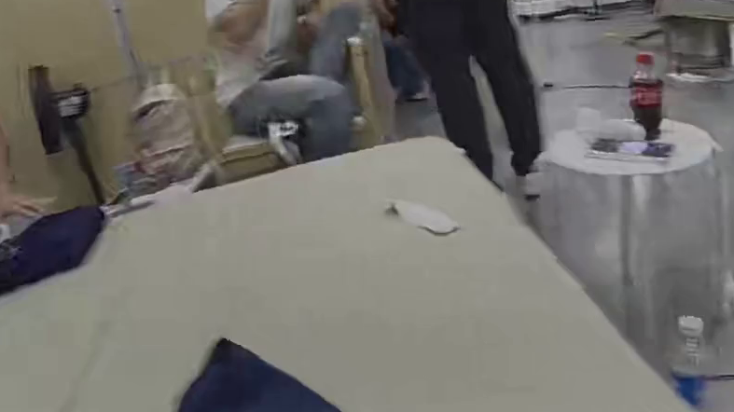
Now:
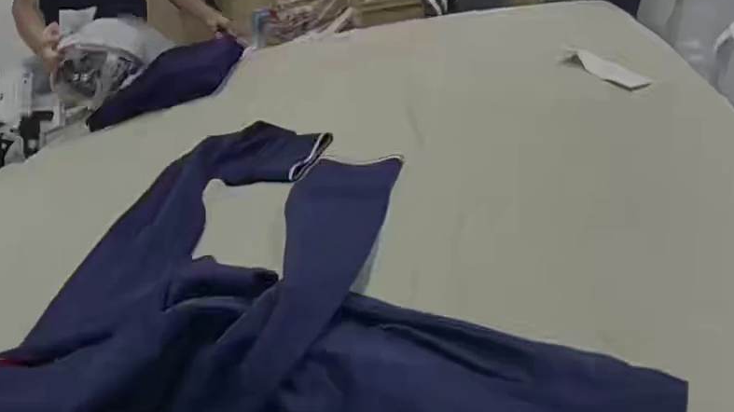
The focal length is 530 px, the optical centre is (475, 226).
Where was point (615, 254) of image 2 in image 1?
[404, 409]
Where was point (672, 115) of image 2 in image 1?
[475, 257]
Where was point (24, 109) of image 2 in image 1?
out of view
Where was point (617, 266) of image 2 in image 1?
out of view
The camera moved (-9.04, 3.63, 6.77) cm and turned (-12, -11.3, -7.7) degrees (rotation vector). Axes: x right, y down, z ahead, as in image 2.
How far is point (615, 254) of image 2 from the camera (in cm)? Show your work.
Match in image 1: (404, 409)
Lens distortion: too large to triangulate
Estimated depth ≈ 38.4 cm
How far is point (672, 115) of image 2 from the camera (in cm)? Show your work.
Match in image 1: (475, 257)
Lens distortion: too large to triangulate
Estimated depth ≈ 55.9 cm
